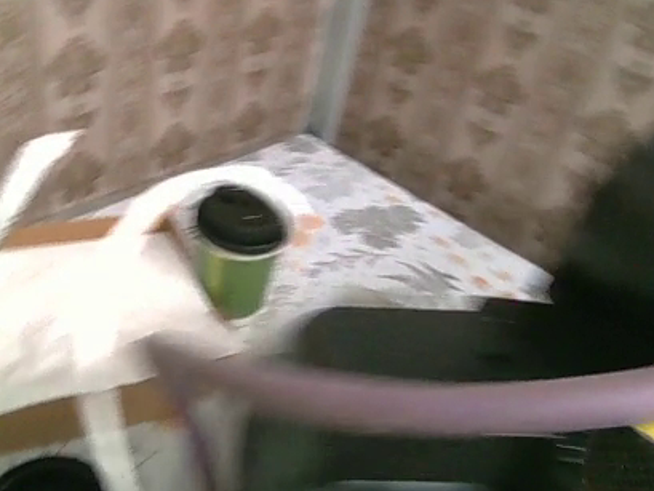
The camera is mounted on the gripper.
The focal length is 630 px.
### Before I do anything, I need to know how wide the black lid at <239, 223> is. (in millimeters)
My estimate is 82 mm.

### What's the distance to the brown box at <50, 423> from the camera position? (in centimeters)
The depth is 45.3 cm.

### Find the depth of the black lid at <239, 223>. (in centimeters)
The depth is 53.9 cm.

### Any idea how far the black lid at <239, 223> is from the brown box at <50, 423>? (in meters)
Looks like 0.216 m.

